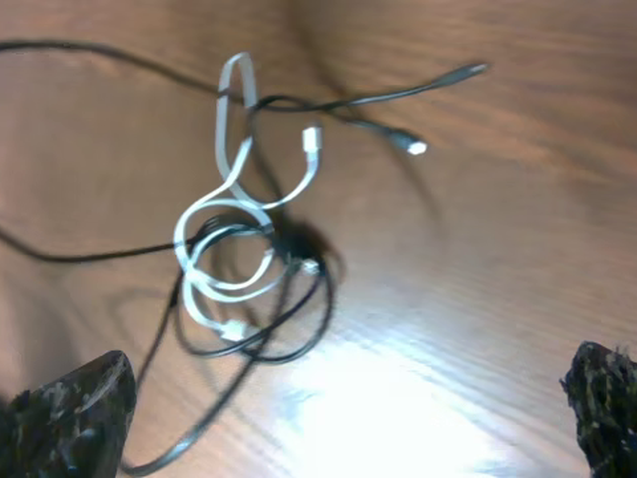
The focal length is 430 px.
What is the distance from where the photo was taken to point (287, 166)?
352mm

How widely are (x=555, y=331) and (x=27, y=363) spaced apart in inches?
20.39

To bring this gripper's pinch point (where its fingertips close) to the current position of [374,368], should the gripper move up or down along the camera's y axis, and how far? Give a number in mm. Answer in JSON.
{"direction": "down", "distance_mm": 59}

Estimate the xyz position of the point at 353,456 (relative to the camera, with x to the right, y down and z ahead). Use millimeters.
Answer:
(26, 159, 314)

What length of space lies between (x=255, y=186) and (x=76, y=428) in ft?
0.977

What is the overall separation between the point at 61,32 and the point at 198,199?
28.0 centimetres

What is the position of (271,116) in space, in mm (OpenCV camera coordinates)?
(-39, -102, 362)

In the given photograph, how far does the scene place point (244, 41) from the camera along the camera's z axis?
37.9 centimetres

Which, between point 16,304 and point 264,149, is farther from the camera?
point 16,304

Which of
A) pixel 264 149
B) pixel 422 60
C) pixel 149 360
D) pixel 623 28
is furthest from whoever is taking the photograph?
pixel 149 360

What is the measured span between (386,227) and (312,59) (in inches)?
5.98

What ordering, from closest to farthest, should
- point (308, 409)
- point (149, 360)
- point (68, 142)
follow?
point (308, 409) < point (149, 360) < point (68, 142)

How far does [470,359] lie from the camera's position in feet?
0.927

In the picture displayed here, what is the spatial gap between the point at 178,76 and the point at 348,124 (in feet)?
0.605

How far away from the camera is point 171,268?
39.9 cm

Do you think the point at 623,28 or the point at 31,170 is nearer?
the point at 623,28

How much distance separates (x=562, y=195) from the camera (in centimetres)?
26.4

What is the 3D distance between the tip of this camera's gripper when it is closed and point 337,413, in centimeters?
24.6

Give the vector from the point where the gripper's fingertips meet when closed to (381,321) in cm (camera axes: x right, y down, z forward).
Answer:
(4.1, 2.6, 21.6)

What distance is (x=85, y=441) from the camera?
0.268 feet

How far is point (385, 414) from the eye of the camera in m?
0.306

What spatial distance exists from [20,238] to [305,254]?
0.360m

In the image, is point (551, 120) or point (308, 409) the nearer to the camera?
point (551, 120)

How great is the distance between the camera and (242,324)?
36.3 cm

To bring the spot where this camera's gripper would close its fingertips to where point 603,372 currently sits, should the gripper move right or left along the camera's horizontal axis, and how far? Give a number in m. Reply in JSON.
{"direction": "right", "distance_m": 0.050}

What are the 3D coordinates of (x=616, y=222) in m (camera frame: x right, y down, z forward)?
(0.181, -0.010, 0.250)

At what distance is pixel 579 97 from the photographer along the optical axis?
263 millimetres
